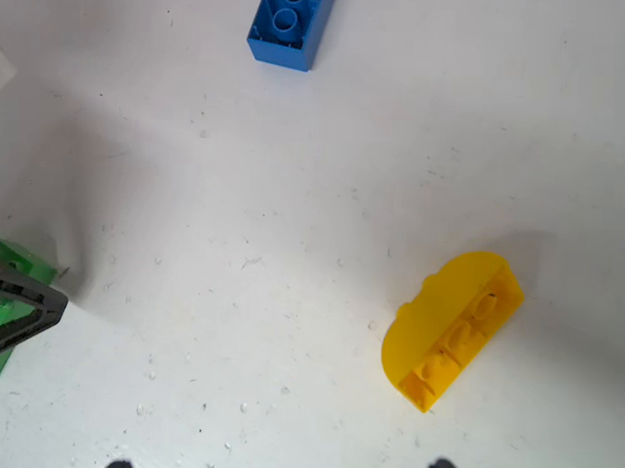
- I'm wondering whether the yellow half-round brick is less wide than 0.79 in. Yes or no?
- No.
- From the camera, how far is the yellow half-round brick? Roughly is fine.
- 7 in.
